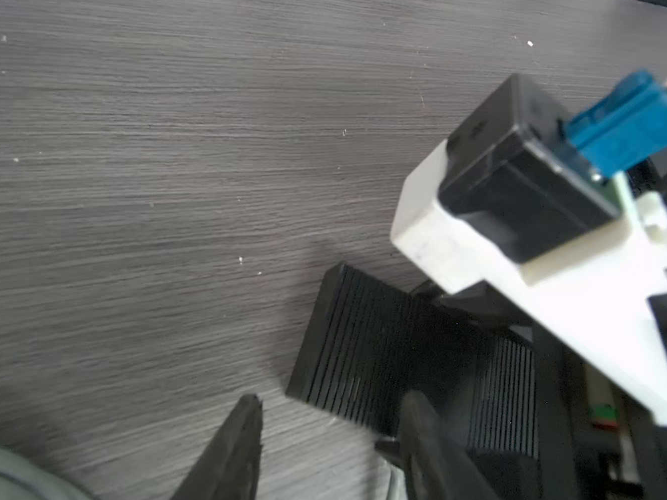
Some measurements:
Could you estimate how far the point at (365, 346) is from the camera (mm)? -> The camera is 170 millimetres from the point at (365, 346).
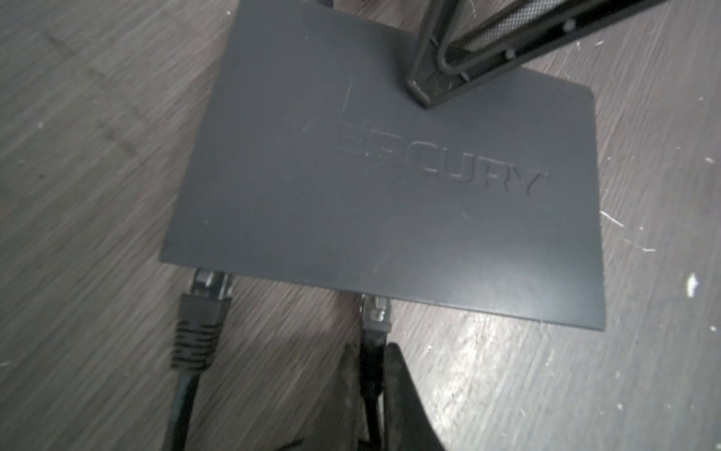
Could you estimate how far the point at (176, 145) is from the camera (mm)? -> The camera is 107 millimetres from the point at (176, 145).
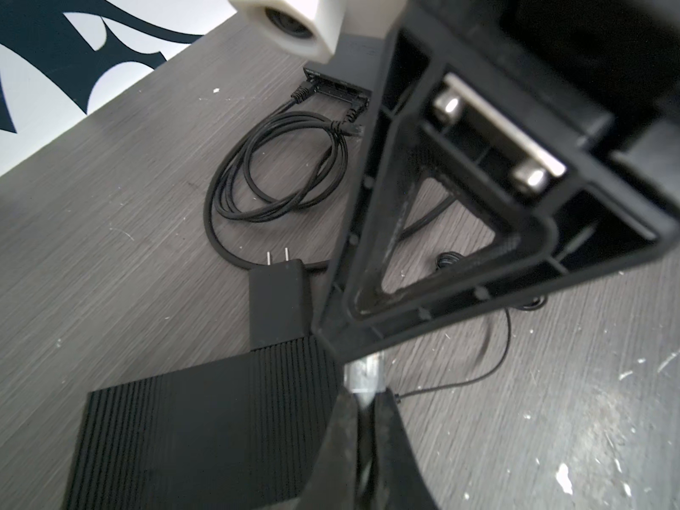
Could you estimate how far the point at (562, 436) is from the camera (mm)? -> The camera is 147 millimetres from the point at (562, 436).
